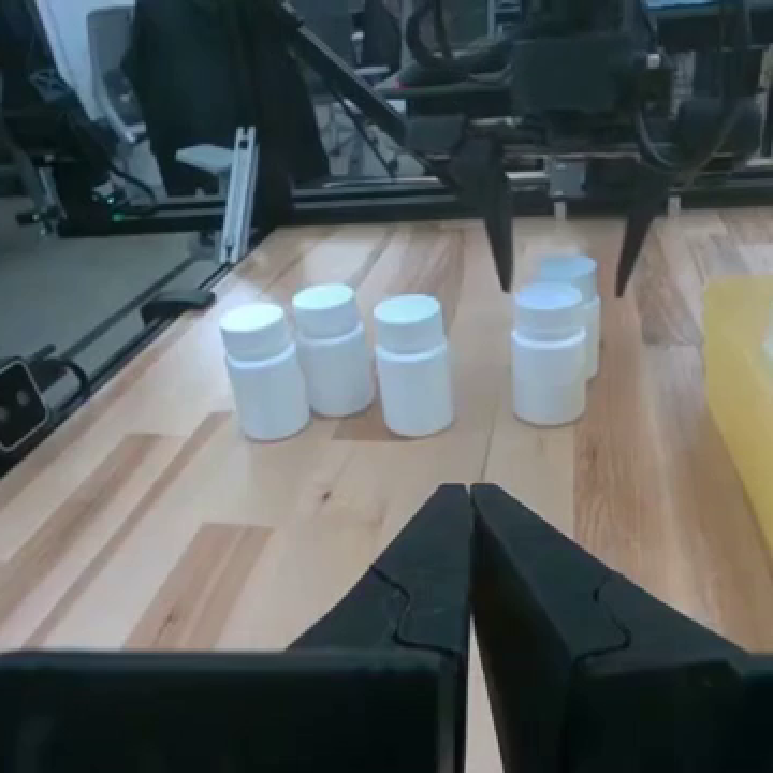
Operator: To list the cap at (x=411, y=333) ahead of the bottle at (x=263, y=361) when naming things across the image from one edge to the other, which edge, right or left, do you begin at?
A) left
B) right
Robot: B
Operator: From the camera's view, which of right or left makes the statement 'the bottle at (x=263, y=361) lies to the ___ of the cap at (x=411, y=333)' true?
A) right
B) left
Robot: B
